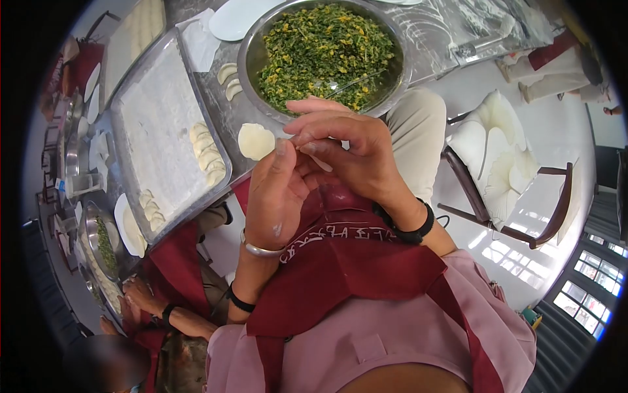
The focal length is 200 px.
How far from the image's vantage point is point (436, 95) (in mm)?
344

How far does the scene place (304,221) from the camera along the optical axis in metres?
0.417

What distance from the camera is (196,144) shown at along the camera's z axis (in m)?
0.333

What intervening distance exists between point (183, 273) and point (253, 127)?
517mm

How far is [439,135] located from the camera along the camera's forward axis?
0.365 meters

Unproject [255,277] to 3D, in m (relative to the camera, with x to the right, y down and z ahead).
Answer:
(-0.091, 0.102, 0.229)

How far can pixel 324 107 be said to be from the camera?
0.648ft

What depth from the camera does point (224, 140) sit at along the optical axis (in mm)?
361

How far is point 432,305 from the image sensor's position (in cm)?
16.5

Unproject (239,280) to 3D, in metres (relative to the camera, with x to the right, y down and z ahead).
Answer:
(-0.116, 0.111, 0.232)

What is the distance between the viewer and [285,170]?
176mm

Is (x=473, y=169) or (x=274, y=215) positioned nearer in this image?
(x=274, y=215)

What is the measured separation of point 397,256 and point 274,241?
150 mm

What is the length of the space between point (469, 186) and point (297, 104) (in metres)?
0.628

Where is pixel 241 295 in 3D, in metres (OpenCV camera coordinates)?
(-0.119, 0.135, 0.235)

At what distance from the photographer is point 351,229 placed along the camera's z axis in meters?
0.331

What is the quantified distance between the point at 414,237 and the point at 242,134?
0.349 meters

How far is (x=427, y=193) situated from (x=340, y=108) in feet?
1.014

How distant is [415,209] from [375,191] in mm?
68
